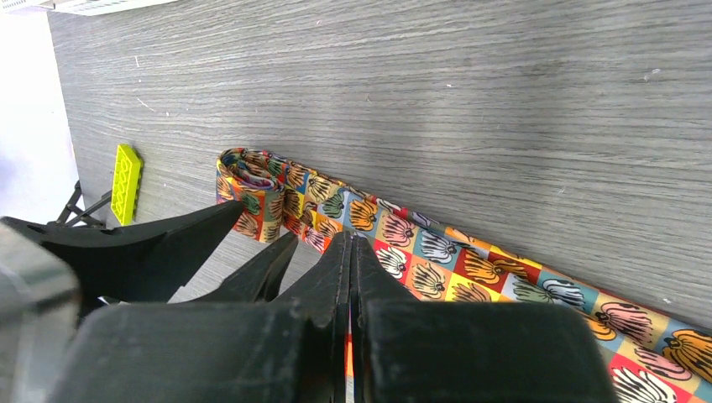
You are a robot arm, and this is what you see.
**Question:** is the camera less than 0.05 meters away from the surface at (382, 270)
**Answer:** No

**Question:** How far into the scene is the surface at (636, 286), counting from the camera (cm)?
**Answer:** Approx. 13.8 centimeters

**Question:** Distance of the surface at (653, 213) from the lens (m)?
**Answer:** Approx. 0.130 meters

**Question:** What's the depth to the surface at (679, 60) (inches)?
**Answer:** Approx. 4.6 inches

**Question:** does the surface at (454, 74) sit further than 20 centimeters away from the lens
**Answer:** No

